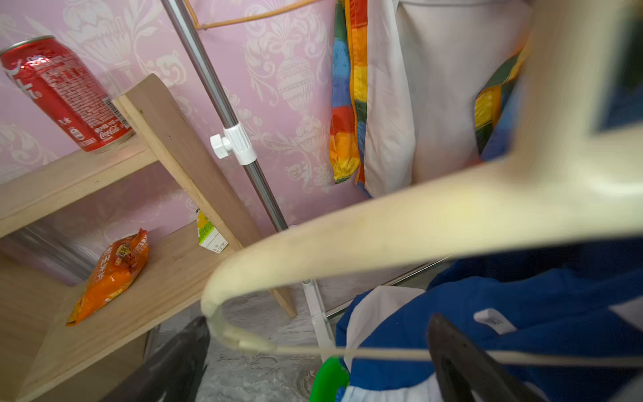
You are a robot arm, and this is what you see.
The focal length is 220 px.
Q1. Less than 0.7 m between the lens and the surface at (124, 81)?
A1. yes

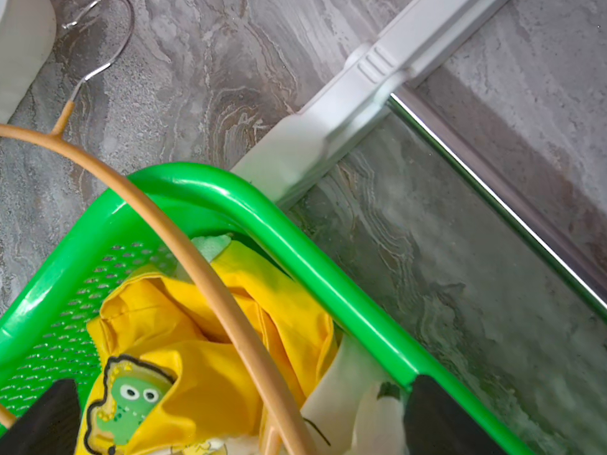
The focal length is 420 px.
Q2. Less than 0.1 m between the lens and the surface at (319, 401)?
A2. no

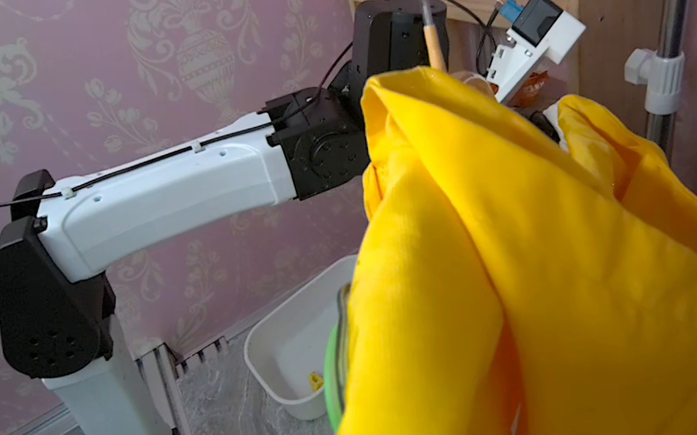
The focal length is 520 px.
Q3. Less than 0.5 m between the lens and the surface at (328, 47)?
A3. no

